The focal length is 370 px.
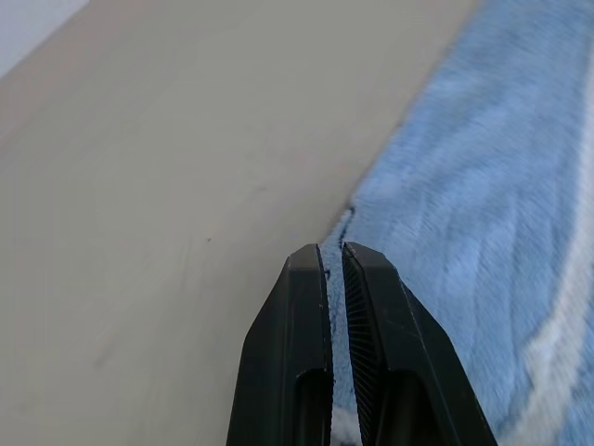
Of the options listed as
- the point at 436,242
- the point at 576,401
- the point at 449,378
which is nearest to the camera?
the point at 449,378

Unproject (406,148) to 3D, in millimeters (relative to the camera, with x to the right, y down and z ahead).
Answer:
(55, -38, 184)

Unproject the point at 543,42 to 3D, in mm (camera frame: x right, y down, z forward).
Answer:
(130, -96, 190)

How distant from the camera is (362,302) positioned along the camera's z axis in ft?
0.236

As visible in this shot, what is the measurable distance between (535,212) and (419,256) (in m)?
0.053

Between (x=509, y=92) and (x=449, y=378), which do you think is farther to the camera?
(x=509, y=92)

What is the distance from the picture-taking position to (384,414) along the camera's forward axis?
0.204 ft

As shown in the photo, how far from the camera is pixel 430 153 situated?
0.178 metres

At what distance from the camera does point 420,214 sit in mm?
160

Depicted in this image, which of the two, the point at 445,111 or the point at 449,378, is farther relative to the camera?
the point at 445,111

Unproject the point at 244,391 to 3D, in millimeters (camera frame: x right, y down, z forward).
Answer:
(-8, 27, 58)

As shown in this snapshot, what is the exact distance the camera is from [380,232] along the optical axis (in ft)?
0.520

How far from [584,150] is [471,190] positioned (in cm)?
5.3

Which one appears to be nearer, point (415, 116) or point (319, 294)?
point (319, 294)

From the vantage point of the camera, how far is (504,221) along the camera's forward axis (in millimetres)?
151

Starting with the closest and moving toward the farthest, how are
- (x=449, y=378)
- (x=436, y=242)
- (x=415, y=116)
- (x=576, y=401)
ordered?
(x=449, y=378)
(x=576, y=401)
(x=436, y=242)
(x=415, y=116)

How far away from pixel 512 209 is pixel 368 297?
0.115m

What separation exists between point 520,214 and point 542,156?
35mm

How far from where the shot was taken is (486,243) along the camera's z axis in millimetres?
147

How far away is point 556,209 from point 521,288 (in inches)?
1.60

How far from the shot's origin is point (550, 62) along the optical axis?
0.184m

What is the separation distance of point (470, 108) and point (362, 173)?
6.3 cm

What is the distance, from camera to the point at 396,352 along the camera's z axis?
0.201ft
